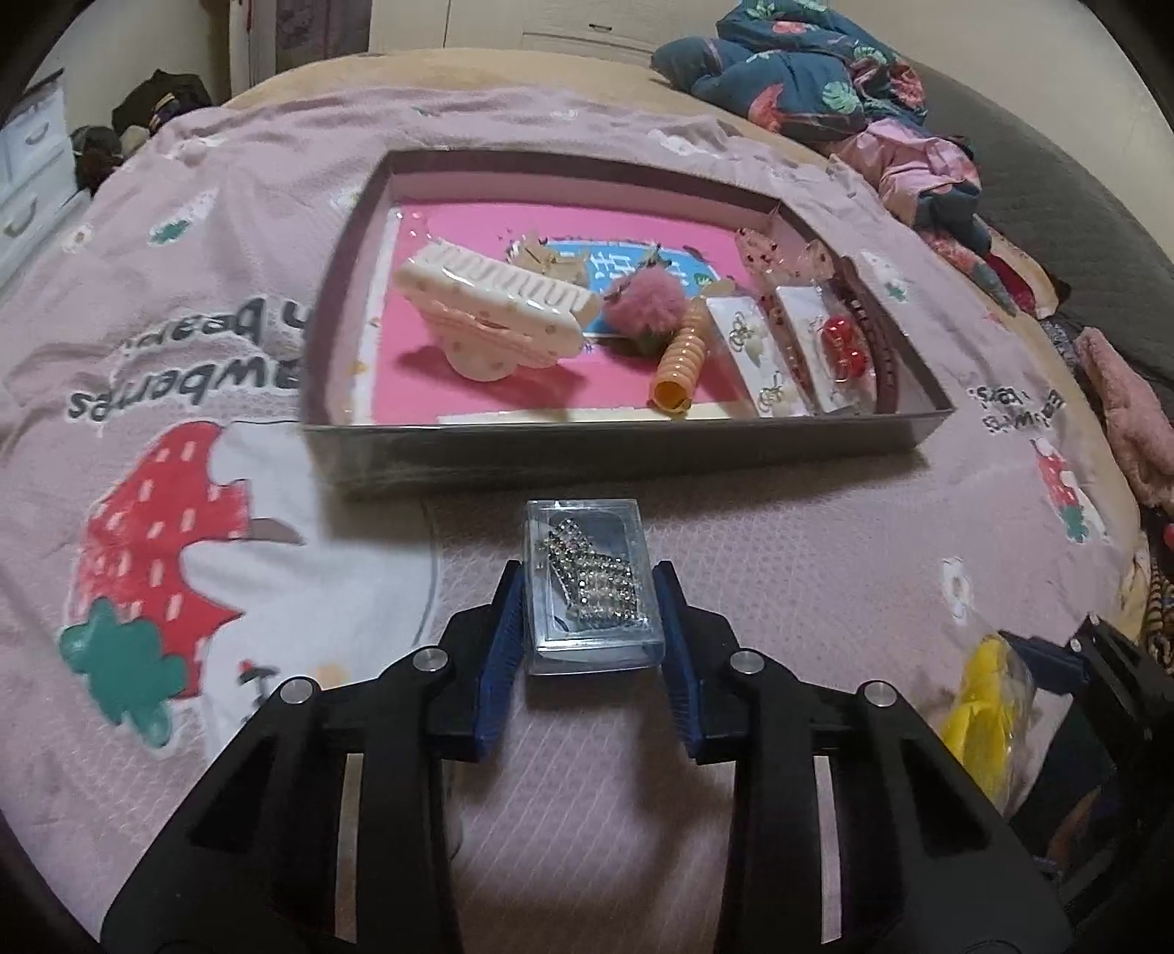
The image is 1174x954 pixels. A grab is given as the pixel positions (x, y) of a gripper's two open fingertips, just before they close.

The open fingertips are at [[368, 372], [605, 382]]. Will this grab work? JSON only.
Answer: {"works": false, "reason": "slips"}

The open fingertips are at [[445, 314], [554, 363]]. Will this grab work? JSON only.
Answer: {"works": false, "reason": "too_narrow"}

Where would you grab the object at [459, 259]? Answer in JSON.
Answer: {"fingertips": [[379, 339], [603, 358]]}

